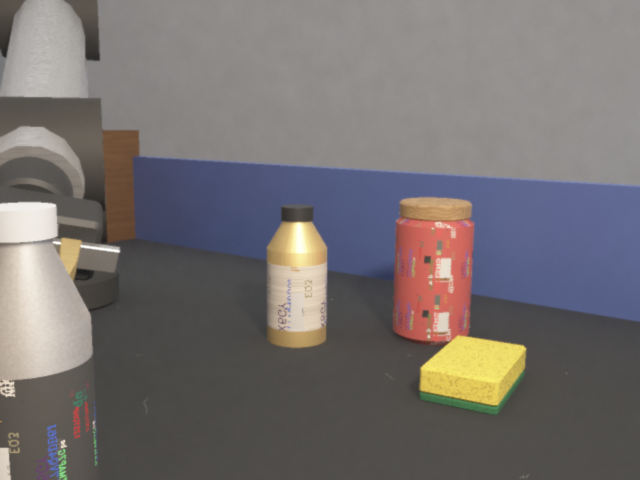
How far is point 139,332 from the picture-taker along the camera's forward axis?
2.235ft

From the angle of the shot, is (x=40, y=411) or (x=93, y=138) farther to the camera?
(x=93, y=138)

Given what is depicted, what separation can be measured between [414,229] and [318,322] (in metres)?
0.123

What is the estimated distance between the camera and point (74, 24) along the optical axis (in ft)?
2.385

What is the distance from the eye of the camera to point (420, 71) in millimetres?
3372

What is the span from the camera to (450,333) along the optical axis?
0.645m

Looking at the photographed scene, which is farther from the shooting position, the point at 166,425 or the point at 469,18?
the point at 469,18

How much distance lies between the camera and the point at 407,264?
645mm

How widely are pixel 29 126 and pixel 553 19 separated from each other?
3.042 meters

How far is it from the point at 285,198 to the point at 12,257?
71.9 centimetres

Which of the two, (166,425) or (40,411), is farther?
(166,425)

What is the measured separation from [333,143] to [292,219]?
9.759 ft

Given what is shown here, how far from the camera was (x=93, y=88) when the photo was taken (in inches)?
156.76

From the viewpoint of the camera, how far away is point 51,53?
25.24 inches

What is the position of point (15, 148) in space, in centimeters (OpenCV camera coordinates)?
(-21.6, -6.5, 49.7)

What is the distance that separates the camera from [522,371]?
0.569 metres

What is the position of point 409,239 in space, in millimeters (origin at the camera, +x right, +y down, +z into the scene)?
(82, 0, 640)
